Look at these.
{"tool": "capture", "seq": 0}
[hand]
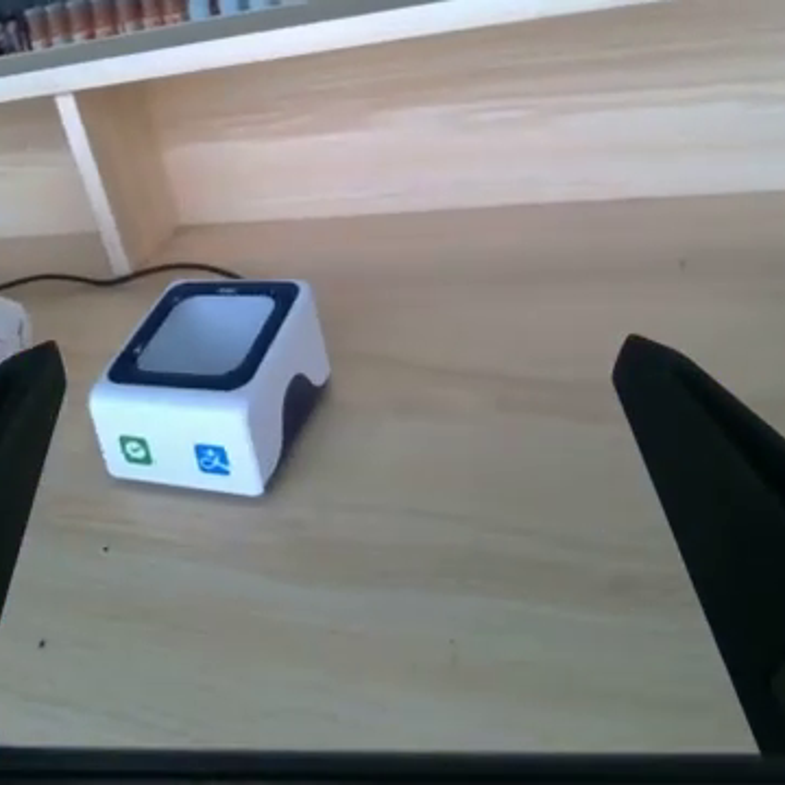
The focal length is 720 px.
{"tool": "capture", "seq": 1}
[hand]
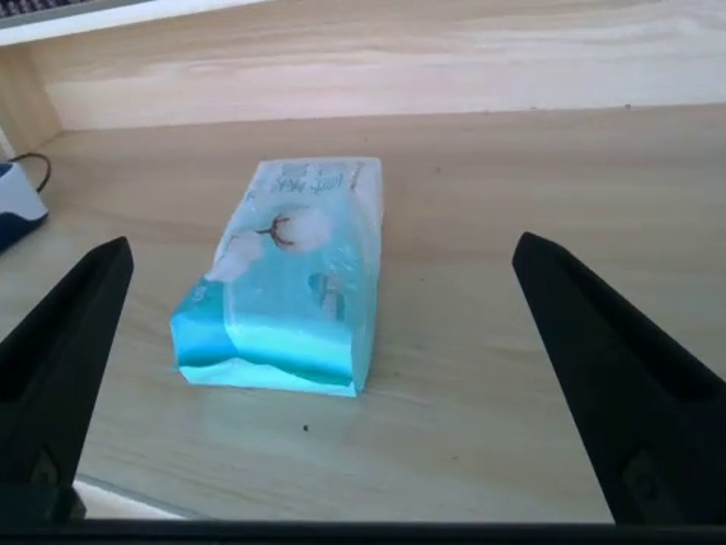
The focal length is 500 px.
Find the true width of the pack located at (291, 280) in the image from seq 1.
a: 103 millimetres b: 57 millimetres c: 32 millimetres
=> a
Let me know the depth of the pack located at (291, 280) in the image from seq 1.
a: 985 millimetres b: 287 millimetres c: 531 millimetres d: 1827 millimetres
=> b
